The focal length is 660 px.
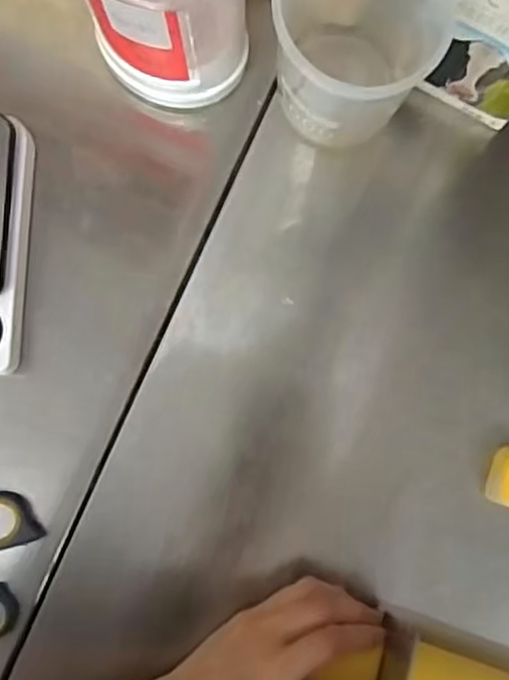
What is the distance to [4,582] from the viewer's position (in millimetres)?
459

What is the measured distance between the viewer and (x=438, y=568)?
46.6 cm

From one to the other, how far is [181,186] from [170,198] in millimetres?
12

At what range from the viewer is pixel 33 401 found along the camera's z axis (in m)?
0.470

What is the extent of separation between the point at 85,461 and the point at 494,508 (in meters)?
0.295

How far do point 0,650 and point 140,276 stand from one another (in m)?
0.270

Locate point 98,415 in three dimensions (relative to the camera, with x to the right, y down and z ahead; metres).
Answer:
(-0.109, 0.053, 0.467)

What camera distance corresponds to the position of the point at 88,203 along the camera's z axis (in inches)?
18.95

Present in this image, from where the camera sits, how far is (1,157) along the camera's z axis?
1.452 ft

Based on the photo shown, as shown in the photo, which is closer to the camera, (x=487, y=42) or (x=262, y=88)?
(x=487, y=42)

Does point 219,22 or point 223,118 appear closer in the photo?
point 219,22

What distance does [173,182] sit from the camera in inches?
18.96

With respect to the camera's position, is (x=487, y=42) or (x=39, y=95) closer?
(x=487, y=42)

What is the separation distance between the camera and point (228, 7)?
0.413 metres

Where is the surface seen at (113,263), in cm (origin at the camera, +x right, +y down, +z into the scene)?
(-9.9, -5.4, 47.3)

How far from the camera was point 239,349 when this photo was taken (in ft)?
1.594

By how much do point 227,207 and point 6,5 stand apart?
0.214m

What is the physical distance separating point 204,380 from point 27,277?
14.2cm

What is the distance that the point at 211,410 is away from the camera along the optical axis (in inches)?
18.98

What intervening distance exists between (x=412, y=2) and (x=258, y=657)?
0.413 meters

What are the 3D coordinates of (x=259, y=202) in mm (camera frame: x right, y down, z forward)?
(4, -100, 484)
